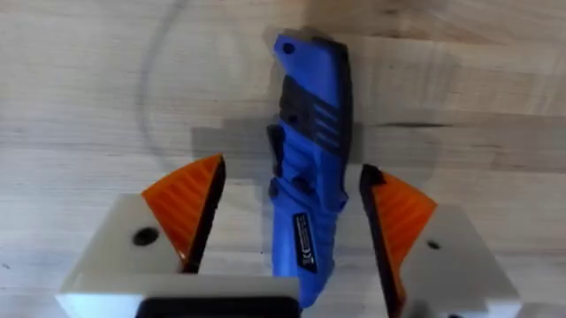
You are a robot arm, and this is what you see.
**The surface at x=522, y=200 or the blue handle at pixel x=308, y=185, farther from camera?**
the surface at x=522, y=200

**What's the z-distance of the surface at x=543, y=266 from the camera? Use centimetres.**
around 29.5 cm

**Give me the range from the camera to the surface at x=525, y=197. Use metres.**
around 0.264 m

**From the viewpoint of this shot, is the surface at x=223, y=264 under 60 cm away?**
yep

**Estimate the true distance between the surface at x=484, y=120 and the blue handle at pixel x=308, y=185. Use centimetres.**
around 14.1 cm

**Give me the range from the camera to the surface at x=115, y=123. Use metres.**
around 0.228 m

